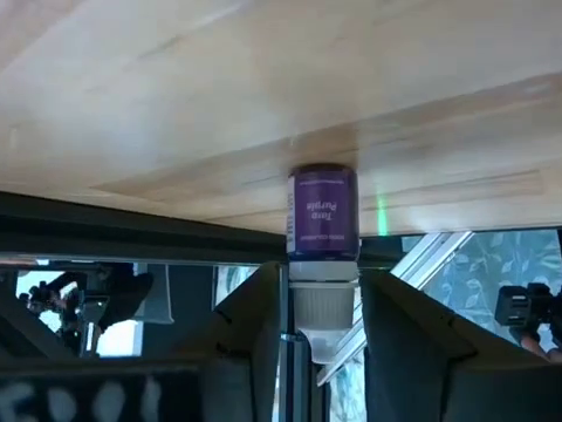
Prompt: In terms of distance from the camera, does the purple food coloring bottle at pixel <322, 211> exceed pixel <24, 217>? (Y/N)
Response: N

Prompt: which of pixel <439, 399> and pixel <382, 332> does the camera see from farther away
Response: pixel <382, 332>

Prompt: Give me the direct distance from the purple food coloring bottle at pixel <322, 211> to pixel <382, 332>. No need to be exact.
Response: 31 mm

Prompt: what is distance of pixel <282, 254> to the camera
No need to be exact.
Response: 260 mm

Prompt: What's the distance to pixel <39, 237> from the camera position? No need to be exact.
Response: 139 mm

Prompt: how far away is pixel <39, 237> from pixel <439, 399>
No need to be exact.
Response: 140 mm

